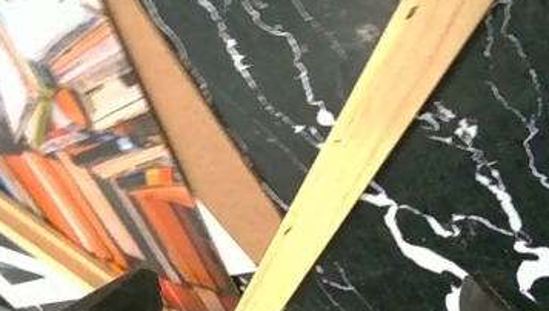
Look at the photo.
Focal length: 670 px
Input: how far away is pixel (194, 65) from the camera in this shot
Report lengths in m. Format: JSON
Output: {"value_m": 0.261}
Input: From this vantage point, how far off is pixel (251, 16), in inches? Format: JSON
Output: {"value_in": 9.0}
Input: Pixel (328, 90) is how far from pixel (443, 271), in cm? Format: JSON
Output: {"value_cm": 8.8}
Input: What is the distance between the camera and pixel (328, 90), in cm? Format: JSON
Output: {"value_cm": 23.0}
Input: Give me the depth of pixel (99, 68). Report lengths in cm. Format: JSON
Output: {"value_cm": 29.1}
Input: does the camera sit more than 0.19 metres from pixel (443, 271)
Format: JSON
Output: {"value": true}
